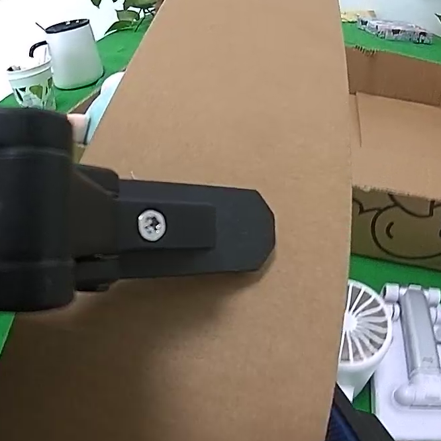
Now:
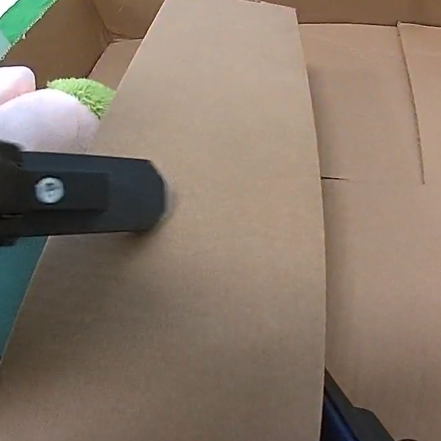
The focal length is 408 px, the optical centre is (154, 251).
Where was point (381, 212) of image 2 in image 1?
[345, 159]
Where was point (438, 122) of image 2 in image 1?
[376, 134]
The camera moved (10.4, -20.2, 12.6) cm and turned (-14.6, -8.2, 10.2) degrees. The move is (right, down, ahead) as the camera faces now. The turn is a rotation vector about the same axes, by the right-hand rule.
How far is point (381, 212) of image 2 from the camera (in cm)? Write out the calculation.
Match in image 1: (345, 159)
Lens distortion: too large to triangulate
Estimated depth ≈ 18.4 cm
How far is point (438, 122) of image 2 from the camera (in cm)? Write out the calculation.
Match in image 1: (376, 134)
Lens distortion: too large to triangulate
Estimated depth ≈ 19.5 cm
